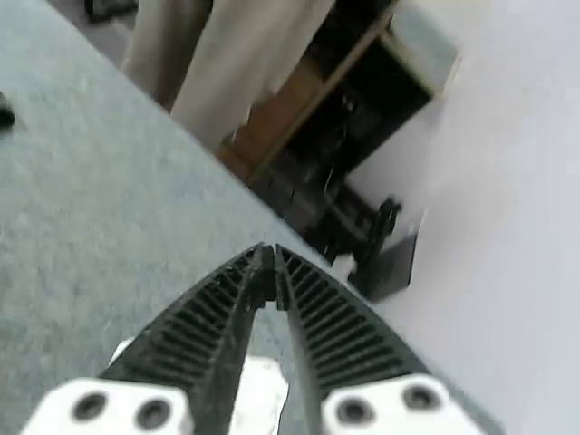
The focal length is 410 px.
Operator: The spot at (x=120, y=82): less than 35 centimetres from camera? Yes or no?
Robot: No.
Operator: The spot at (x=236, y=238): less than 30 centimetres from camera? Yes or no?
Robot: No.
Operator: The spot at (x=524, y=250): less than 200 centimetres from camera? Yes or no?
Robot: Yes.
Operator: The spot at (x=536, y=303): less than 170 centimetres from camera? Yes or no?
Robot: Yes.
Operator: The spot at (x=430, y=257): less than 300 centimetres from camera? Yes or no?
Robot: Yes.
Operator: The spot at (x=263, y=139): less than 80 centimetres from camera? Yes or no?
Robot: No.
